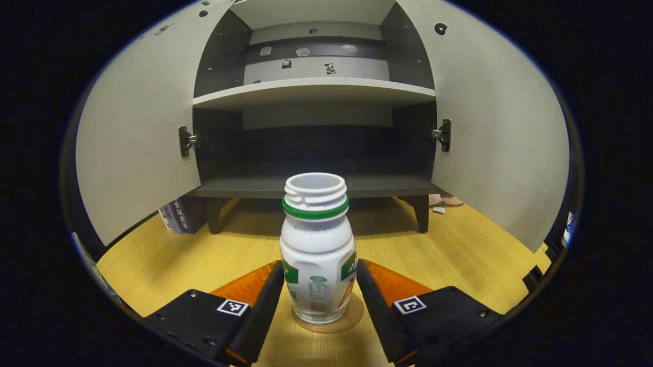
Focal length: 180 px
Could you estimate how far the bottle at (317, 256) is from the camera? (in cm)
9.6

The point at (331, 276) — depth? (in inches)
3.8

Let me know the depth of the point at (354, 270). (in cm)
11.3

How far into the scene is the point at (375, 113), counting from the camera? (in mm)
477

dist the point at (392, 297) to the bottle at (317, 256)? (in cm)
5.6

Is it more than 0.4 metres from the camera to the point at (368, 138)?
Yep.

